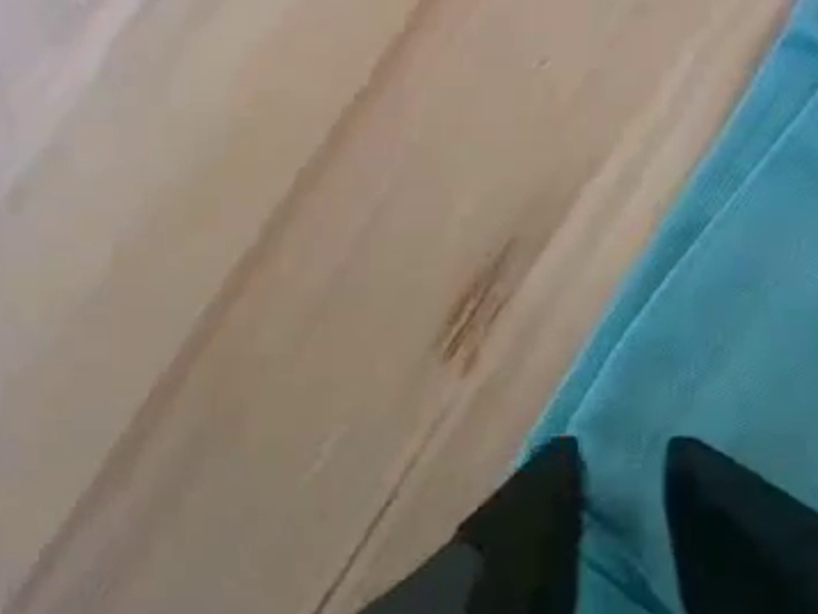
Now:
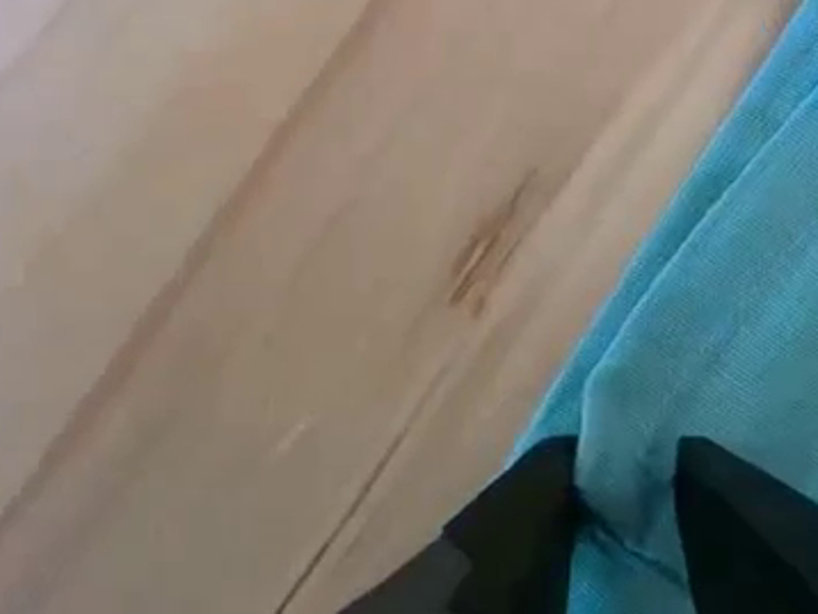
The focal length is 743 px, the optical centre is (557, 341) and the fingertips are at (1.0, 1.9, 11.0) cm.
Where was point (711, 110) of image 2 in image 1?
[678, 173]
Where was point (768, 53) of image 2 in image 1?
[728, 120]
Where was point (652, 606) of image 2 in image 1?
out of view
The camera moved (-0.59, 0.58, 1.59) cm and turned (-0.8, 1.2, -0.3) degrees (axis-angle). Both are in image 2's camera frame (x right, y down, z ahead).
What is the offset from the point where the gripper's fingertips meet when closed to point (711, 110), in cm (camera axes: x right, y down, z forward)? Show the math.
In image 1: (678, 173)
Lens distortion: small
Corrected for the turn = (678, 173) rotated by (0.8, -1.2, 0.3) degrees = (663, 163)
Parallax in y = 163 − 110 = 53 px
Pixels from centre = 163 − 341 = -178 px
Depth = (focal length × move down − pixels from centre × move ahead) / parallax = (743 × 0.58 − (-178) × 1.59) / 53 = (430.94 − (-283.02)) / 53 = 713.96 / 53 = 13.5 cm
Right of the camera = (x − centre x) × depth / focal length = (711 − 557) × 13.5 / 743 = 2.8 cm
Down from the camera = (y − centre y) × depth / focal length = (110 − 341) × 13.5 / 743 = -4.2 cm
From the fingertips = (right, down, depth) − fingertips = (2.8, -4.2, 13.5) − (1.0, 1.9, 11.0) = (1.8, -6.1, 2.5) cm
Would closing now pinch that exact spot? no
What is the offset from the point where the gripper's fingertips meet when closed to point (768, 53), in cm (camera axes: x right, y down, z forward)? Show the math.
In image 1: (728, 120)
Lens distortion: small
Corrected for the turn = (728, 120) rotated by (0.8, -1.2, 0.3) degrees = (714, 111)
Parallax in y = 111 − 53 = 58 px
Pixels from centre = 111 − 341 = -230 px
Depth = (focal length × move down − pixels from centre × move ahead) / parallax = (743 × 0.58 − (-230) × 1.59) / 58 = (430.94 − (-365.7)) / 58 = 796.64 / 58 = 13.7 cm
Right of the camera = (x − centre x) × depth / focal length = (768 − 557) × 13.7 / 743 = 3.9 cm
Down from the camera = (y − centre y) × depth / focal length = (53 − 341) × 13.7 / 743 = -5.3 cm
From the fingertips = (right, down, depth) − fingertips = (3.9, -5.3, 13.7) − (1.0, 1.9, 11.0) = (2.9, -7.2, 2.7) cm
Would closing now pinch that exact spot? no
